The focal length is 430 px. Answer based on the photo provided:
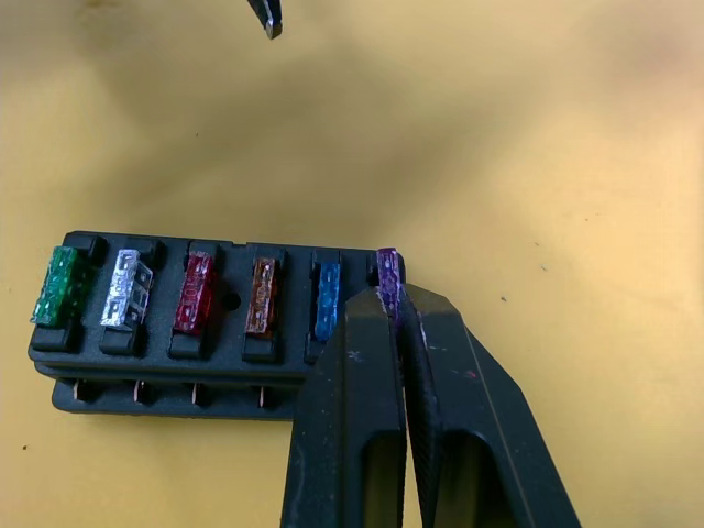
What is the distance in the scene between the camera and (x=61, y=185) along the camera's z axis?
15.7 centimetres

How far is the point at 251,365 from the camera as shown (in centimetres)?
11.2

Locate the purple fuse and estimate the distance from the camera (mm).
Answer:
(385, 265), 106 mm

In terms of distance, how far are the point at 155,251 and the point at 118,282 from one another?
0.01 m

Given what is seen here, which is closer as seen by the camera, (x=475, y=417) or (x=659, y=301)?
(x=475, y=417)

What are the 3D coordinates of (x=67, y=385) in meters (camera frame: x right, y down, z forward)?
(-0.077, 0.035, 0.116)

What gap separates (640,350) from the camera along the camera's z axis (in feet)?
0.49

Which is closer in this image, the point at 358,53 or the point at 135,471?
the point at 135,471

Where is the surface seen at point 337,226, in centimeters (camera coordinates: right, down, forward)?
(-0.6, -1.2, 15.9)

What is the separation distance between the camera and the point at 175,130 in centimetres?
16.7

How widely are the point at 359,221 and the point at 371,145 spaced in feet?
0.11

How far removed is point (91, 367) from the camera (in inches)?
4.22

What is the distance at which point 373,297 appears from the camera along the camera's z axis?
0.308 feet

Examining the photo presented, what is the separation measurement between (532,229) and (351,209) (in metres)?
0.07

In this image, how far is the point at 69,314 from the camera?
10.6 cm

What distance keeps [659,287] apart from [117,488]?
19.5cm

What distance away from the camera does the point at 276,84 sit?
0.18m
